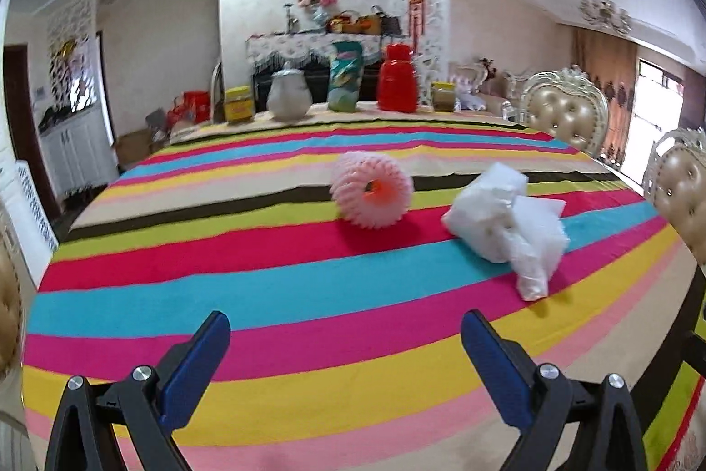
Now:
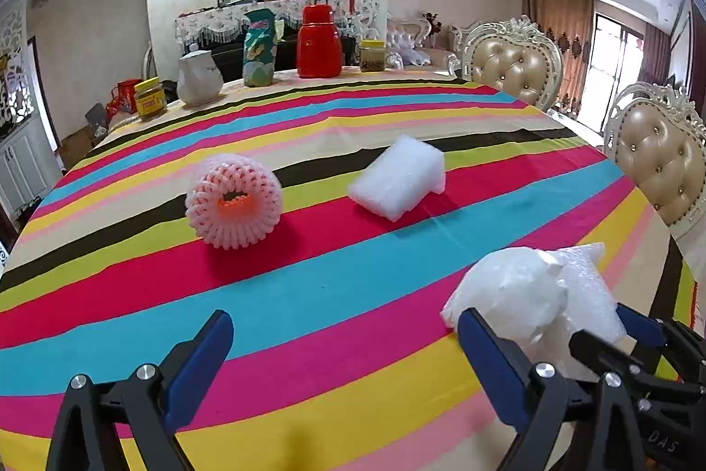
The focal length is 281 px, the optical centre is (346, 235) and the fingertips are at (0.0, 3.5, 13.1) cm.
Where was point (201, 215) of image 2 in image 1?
[348, 194]
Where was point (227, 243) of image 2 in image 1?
[365, 222]
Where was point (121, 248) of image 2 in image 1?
[240, 218]
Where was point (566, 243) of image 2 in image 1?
[612, 256]
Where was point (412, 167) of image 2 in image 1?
[504, 187]
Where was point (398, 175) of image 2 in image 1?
[493, 192]
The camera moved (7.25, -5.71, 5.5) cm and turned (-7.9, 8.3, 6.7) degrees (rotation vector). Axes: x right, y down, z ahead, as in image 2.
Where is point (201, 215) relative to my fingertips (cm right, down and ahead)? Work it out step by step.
In image 1: (348, 194)
Lens distortion: too large to triangulate
Depth by eye ≈ 19.7 cm
Right of the camera ≈ -11.2 cm
Down from the camera ≈ -1.6 cm
From the fingertips = (right, down, depth) − fingertips = (-11.2, -1.6, 19.7) − (0.0, 3.5, 13.1) = (-11.2, -5.1, 6.6) cm
Would closing now pinch that exact spot? no
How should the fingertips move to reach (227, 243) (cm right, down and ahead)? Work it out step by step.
In image 1: (365, 222)
Lens distortion: too large to triangulate
Depth by eye ≈ 21.8 cm
Right of the camera ≈ -9.9 cm
Down from the camera ≈ 0.7 cm
From the fingertips = (right, down, depth) − fingertips = (-9.9, 0.7, 21.8) − (0.0, 3.5, 13.1) = (-9.9, -2.8, 8.7) cm
Would closing now pinch that exact spot? no
